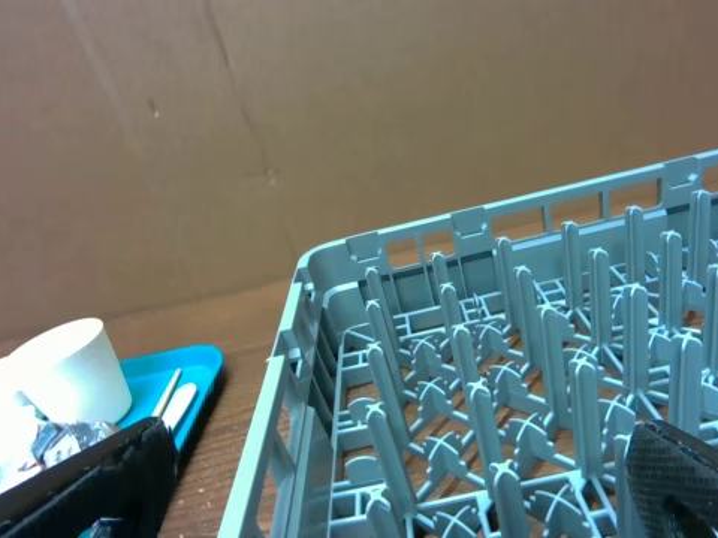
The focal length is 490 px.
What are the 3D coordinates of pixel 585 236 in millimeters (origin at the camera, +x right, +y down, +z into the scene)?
(195, -28, 402)

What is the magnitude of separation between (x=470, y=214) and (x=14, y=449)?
42.7 centimetres

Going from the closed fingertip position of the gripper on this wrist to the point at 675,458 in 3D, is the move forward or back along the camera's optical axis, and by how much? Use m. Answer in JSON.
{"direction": "back", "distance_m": 0.019}

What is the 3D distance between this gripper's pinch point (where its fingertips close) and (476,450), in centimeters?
23.2

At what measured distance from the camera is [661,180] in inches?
15.24

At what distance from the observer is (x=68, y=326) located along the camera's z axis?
1.500 ft

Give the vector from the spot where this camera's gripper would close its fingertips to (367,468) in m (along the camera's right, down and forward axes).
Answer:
(-0.003, 0.083, 0.192)

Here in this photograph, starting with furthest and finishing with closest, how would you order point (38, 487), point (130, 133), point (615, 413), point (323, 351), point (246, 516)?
point (130, 133), point (323, 351), point (615, 413), point (246, 516), point (38, 487)

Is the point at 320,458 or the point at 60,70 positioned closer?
the point at 320,458

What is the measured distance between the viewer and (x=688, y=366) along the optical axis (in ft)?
0.714

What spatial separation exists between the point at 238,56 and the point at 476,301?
36.9 cm

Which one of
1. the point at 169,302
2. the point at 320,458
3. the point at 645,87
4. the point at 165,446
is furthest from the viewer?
the point at 169,302

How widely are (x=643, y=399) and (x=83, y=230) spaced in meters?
0.650

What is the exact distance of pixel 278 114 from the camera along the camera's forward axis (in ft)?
1.858

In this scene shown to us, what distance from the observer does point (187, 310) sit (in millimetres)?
654

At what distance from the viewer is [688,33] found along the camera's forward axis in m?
0.501

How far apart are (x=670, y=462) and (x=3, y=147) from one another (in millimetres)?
726

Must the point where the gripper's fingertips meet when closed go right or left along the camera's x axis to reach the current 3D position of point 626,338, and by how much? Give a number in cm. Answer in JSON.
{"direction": "right", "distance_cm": 15.9}

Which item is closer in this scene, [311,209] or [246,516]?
[246,516]

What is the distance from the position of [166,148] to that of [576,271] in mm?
476

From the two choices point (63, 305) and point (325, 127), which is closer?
point (325, 127)

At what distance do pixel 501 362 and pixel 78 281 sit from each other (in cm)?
57.6

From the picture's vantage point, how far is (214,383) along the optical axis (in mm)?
474

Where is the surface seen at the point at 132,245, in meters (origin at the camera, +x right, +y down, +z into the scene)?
(-0.291, -0.030, 0.652)

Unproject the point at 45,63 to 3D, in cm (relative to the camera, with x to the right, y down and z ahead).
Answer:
(-34.1, -22.5, 55.7)

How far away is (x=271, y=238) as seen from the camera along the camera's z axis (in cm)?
63.6

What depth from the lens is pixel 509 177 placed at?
1.917ft
